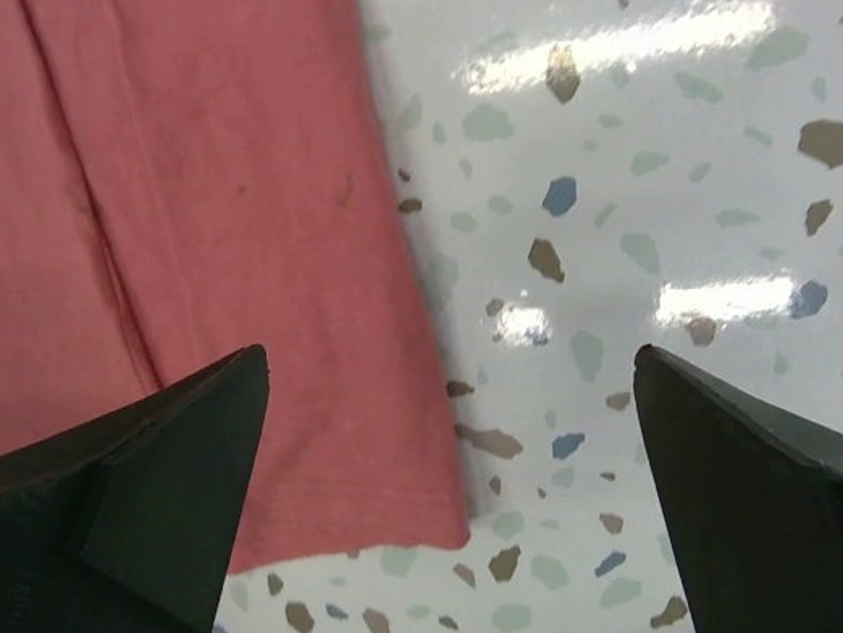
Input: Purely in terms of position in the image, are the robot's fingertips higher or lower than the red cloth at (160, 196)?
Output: In the image, the robot's fingertips appear lower than the red cloth at (160, 196).
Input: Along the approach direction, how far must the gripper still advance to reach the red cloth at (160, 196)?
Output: Still 5.0 inches.
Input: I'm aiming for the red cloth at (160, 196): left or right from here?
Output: Should be left.
